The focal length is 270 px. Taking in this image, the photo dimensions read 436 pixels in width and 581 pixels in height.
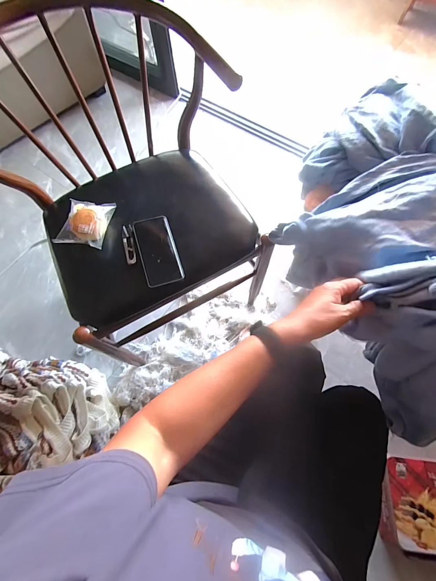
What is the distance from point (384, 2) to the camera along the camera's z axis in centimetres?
140.0

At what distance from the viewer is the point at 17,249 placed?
3.472ft

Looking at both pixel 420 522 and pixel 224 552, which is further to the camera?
pixel 420 522

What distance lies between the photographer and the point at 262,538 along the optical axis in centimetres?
28.9

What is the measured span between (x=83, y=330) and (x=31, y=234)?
78.1 centimetres

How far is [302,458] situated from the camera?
49.8 centimetres

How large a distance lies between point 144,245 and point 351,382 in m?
0.730

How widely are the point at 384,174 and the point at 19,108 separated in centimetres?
69.6

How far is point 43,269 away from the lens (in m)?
1.017

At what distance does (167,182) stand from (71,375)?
2.012ft

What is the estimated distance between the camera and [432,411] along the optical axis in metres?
0.404

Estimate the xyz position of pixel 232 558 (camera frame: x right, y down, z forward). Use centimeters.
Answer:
(1.3, 23.2, 23.4)

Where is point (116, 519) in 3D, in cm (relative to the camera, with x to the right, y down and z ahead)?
(-7.0, 15.8, 18.7)

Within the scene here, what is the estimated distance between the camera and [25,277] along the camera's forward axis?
1015 mm

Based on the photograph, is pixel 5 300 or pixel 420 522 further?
pixel 5 300

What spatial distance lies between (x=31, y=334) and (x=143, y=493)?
3.029 ft

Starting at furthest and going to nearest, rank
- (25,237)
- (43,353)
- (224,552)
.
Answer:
(25,237) > (43,353) > (224,552)

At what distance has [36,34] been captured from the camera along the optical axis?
55.2 centimetres

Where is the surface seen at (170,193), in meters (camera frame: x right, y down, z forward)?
(-0.111, -0.227, 0.633)

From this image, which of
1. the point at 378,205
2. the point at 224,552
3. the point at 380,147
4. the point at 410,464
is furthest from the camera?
the point at 410,464

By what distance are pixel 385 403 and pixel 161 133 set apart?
1.258m

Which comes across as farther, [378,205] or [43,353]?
[43,353]

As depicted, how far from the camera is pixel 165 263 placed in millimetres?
559
